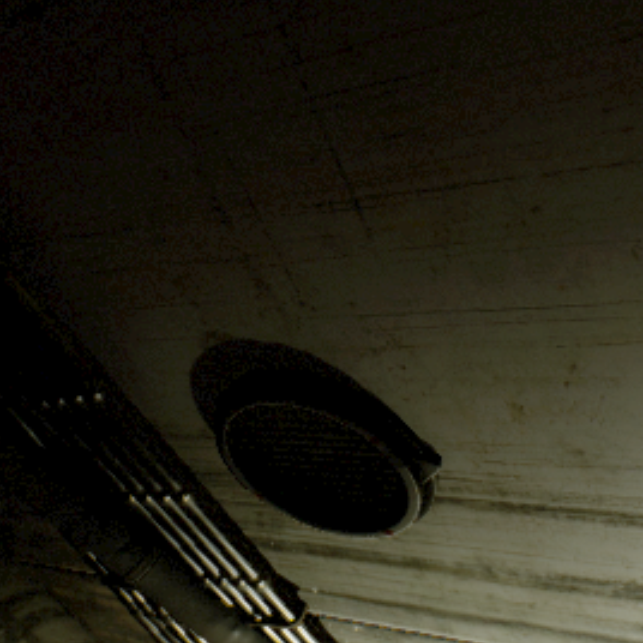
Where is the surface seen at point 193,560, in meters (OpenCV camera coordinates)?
(-0.58, 1.05, 3.56)

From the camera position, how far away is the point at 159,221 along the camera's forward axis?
7.61 ft

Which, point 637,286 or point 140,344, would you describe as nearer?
point 637,286

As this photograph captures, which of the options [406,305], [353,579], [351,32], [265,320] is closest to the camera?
[351,32]

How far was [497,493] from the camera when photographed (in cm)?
262

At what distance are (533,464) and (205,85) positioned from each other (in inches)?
59.7

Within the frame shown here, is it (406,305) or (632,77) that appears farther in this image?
(406,305)

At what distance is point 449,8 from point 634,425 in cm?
128

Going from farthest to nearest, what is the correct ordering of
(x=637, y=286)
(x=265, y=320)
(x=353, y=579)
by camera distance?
(x=353, y=579)
(x=265, y=320)
(x=637, y=286)

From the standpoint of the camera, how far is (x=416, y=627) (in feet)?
11.6

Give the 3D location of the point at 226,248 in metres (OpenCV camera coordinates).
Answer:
(-0.29, -0.23, 2.29)

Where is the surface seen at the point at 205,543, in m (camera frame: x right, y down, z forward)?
(-0.51, 0.94, 3.42)

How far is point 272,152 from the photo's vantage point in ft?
6.47

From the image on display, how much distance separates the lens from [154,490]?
325 cm

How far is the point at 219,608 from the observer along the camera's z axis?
12.3ft

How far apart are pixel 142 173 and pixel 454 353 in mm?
1045

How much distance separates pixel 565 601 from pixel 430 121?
2.00 m

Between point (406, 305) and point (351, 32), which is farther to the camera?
point (406, 305)

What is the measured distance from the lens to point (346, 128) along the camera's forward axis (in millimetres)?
1835

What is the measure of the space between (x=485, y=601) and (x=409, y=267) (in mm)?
1684

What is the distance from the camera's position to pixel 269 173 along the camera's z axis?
2027mm

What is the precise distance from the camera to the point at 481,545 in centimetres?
288

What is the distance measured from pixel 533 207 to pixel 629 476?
38.8 inches
